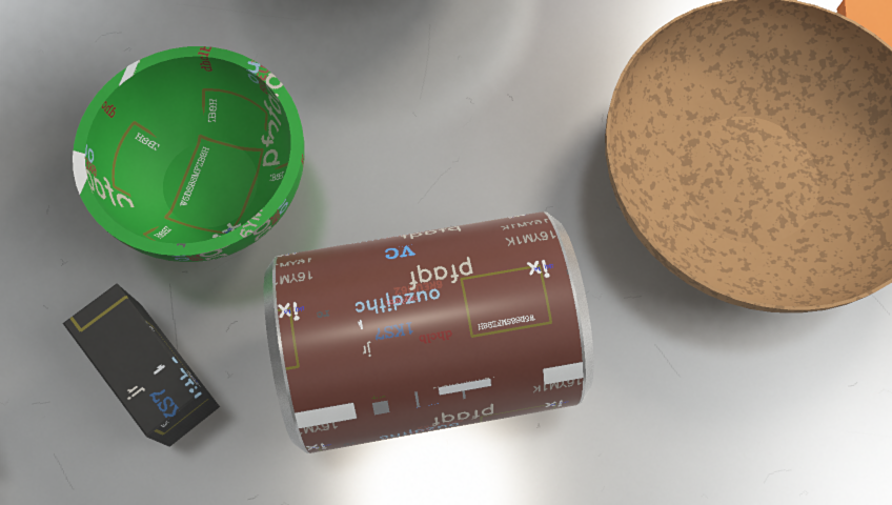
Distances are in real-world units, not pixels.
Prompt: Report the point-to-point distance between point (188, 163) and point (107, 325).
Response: about 88 millimetres

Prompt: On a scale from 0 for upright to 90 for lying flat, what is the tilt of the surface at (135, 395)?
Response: about 90°

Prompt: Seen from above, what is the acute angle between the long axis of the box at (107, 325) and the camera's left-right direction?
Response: about 50°

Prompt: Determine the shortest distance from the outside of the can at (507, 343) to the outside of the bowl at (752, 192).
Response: about 30 millimetres

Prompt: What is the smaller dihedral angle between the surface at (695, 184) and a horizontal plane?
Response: about 0°

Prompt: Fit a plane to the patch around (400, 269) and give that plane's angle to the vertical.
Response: about 66°

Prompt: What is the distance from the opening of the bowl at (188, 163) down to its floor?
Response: about 38 millimetres

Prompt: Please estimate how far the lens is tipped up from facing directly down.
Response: about 18°

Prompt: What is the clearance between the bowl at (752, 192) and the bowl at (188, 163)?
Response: about 122 millimetres

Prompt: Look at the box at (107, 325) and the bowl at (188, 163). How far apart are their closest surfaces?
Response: about 15 millimetres

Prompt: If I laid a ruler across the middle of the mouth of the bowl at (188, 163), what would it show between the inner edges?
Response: about 82 millimetres

